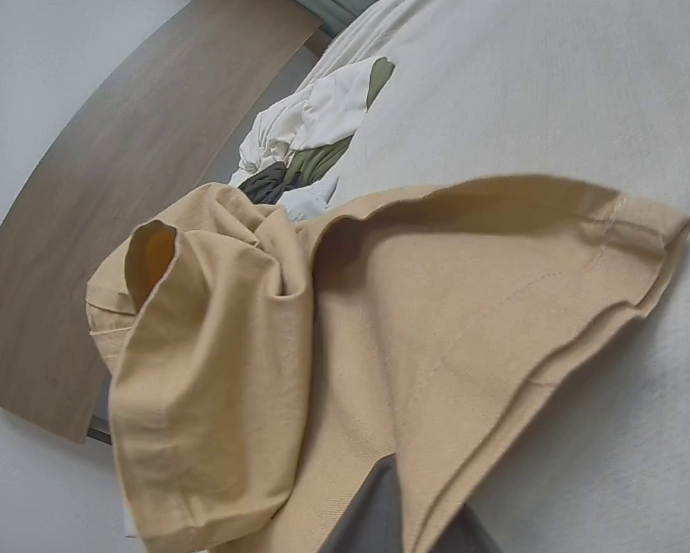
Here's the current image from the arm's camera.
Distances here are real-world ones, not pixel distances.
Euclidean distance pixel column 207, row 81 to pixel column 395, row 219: 101.6cm.
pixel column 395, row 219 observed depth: 13.7cm.
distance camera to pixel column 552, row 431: 7.3cm.
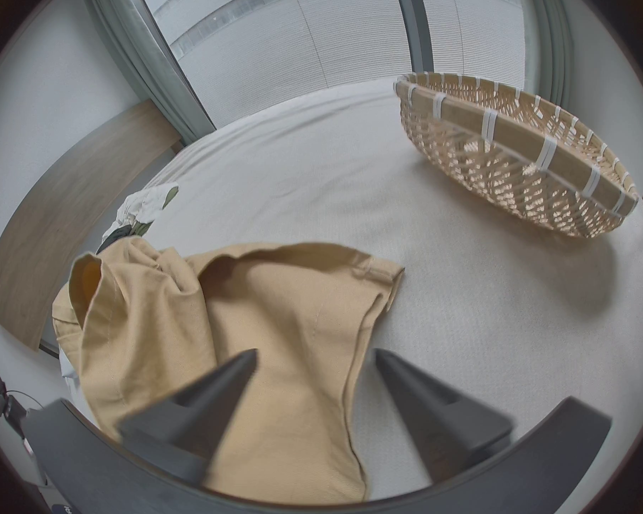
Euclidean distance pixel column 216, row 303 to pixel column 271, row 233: 8.5cm.
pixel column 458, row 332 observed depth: 8.5cm.
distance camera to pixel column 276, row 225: 18.6cm.
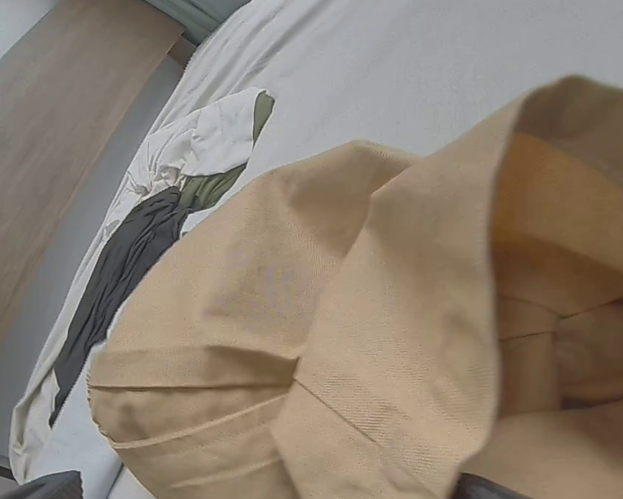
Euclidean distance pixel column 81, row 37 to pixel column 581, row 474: 136.8cm.
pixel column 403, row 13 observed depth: 36.4cm.
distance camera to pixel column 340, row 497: 9.3cm.
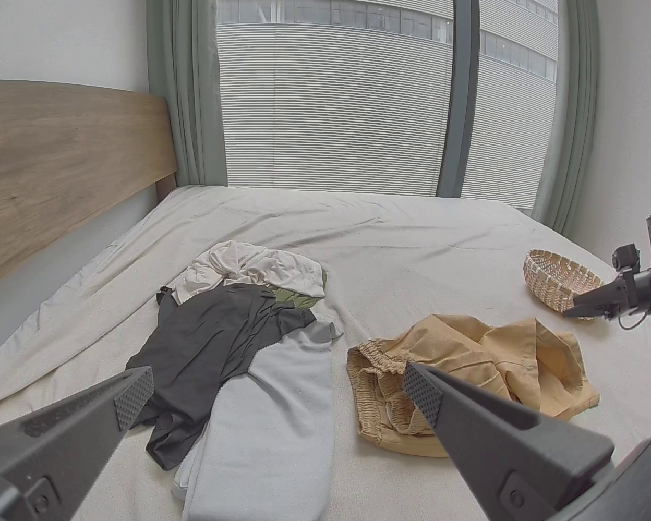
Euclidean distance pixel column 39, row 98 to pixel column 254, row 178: 112.1cm.
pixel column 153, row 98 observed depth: 90.2cm.
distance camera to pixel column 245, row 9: 100.4cm.
